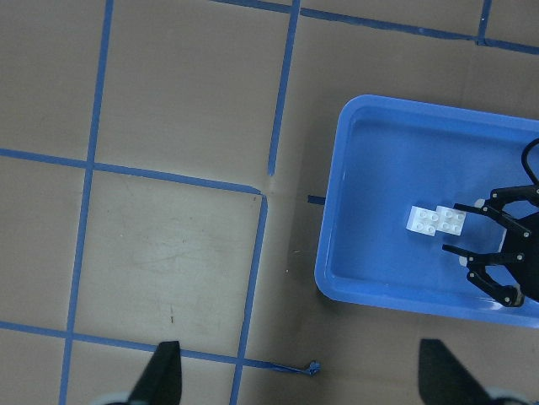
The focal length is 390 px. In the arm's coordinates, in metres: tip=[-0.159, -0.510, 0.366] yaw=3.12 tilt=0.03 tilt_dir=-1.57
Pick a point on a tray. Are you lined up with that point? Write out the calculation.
Tray: pixel (405, 153)
Spot straight below the gripper: (281, 225)
Error right in the picture ~ 0.166 m
Error up in the picture ~ 0.096 m
Picture right, in the arm's axes = (cos(yaw), sin(yaw)) = (cos(3.12), sin(3.12)) = (-1.000, 0.022)
Picture up, in the arm's axes = (-sin(yaw), cos(yaw)) = (-0.022, -1.000)
Move = error right * picture right + error up * picture up = 0.166 * (-1.000, 0.022) + 0.096 * (-0.022, -1.000) = (-0.168, -0.092) m
New position = tip + move = (-0.159, -0.510) + (-0.168, -0.092) = (-0.327, -0.602) m
Distance to move = sqrt((-0.168)**2 + (-0.092)**2) = 0.192 m
Lined up (within 0.02 m)? 0.192 >= 0.02, so no
